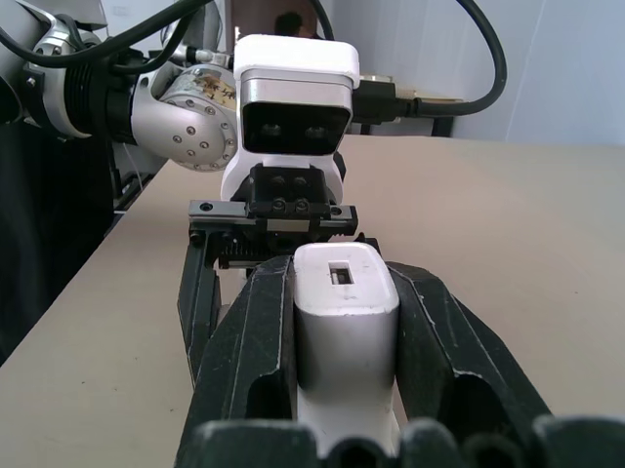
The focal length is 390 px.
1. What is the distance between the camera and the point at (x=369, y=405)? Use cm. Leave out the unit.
8.3
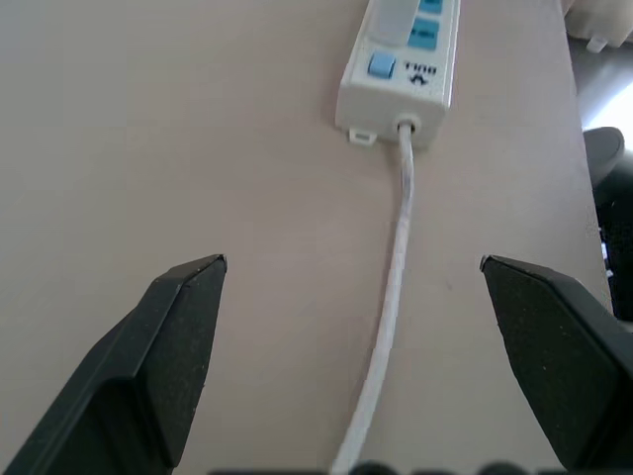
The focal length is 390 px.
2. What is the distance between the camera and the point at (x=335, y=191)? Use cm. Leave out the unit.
20.2
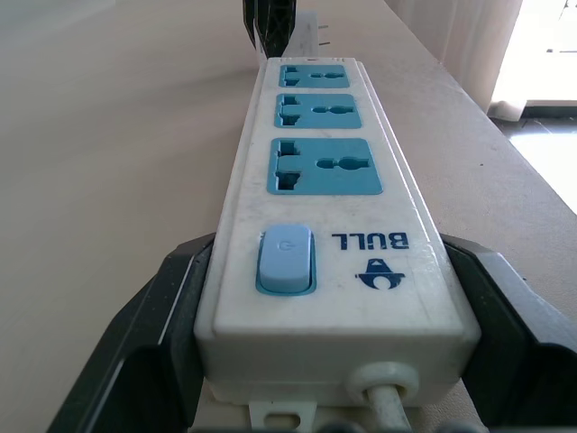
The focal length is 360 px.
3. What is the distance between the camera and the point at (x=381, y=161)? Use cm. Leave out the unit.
11.0
